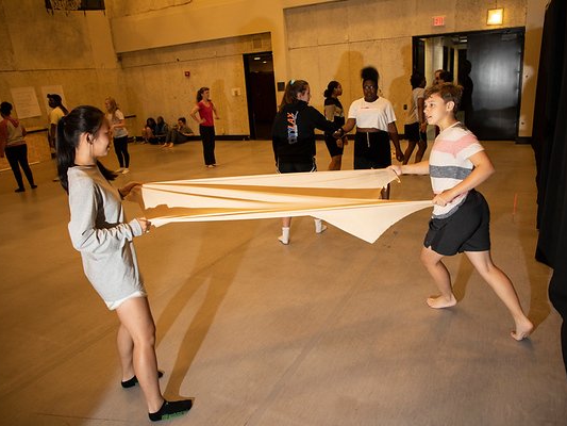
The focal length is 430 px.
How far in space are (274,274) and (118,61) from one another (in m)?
13.3

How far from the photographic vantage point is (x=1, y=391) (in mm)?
2513

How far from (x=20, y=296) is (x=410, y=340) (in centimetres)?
320

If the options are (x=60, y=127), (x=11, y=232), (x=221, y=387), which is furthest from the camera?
(x=11, y=232)

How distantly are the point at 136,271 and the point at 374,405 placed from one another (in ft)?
4.34

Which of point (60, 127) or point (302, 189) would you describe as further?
point (302, 189)

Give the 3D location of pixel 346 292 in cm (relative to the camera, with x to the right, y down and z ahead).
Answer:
(48, 60, 330)

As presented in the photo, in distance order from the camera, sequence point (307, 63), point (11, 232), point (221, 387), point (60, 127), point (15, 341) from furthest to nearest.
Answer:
point (307, 63)
point (11, 232)
point (15, 341)
point (221, 387)
point (60, 127)

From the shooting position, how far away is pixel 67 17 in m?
12.7

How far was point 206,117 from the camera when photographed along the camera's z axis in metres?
8.65

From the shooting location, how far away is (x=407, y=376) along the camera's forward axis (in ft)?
7.60

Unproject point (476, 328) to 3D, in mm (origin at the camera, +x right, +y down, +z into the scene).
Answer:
(1198, 718, 2684)

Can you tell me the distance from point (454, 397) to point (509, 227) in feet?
9.03

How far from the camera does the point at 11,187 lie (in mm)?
8671

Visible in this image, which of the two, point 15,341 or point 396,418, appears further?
point 15,341

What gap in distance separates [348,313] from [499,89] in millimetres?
8242

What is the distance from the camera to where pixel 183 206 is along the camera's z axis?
9.26ft

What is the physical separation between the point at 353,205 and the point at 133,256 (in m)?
1.27

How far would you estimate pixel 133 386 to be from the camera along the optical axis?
2451 mm

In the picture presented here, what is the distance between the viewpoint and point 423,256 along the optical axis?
2713mm

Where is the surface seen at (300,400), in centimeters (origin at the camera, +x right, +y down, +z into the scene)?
(9, 96, 221)

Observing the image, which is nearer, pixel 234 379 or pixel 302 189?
pixel 234 379

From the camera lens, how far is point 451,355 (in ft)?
8.05
